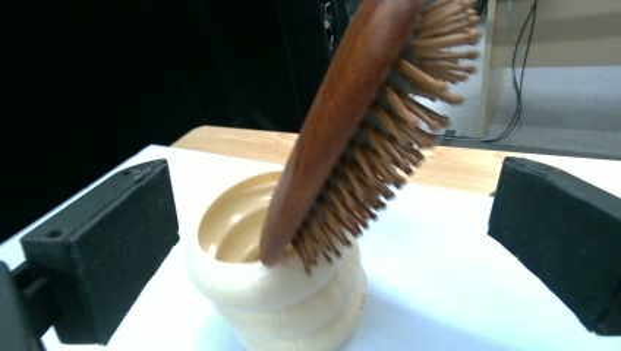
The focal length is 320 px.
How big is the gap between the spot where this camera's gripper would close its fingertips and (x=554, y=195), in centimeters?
6.2

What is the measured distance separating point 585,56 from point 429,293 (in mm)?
1338

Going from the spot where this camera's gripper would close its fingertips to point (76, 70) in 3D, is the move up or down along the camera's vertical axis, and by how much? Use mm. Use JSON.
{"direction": "up", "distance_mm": 327}

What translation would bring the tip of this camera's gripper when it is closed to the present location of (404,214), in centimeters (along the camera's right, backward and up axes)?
(7.9, -18.3, -3.0)

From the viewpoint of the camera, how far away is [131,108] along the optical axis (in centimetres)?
111.2

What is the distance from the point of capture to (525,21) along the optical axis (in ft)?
3.752

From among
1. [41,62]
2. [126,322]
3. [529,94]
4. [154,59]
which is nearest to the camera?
[126,322]

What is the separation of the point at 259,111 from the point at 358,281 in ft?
4.394

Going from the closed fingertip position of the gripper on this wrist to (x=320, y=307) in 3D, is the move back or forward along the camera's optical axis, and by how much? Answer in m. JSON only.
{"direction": "forward", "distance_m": 0.072}

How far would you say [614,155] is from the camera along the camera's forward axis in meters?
1.134

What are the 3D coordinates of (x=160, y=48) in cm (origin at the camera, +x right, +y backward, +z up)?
(-53.7, -113.6, 45.3)

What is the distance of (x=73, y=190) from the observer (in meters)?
1.047

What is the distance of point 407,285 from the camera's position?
0.782 feet

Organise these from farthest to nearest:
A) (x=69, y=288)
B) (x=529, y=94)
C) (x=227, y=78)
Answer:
1. (x=529, y=94)
2. (x=227, y=78)
3. (x=69, y=288)

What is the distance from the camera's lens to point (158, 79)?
115.8 centimetres

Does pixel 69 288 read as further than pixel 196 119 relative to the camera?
No

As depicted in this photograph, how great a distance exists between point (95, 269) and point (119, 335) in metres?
0.259

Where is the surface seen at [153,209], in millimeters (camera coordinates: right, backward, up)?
(-40, -81, -9)

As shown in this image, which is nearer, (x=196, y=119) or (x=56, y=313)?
(x=56, y=313)

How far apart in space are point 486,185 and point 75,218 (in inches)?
13.64

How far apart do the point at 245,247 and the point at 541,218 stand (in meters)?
0.175

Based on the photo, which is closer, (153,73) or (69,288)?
(69,288)

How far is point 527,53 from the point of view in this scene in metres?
1.195

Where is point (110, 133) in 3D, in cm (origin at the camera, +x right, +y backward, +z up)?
(-68.2, -108.2, 14.1)

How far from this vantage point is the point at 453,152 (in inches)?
14.92

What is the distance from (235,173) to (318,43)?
976mm

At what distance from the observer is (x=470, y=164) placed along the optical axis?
355 millimetres
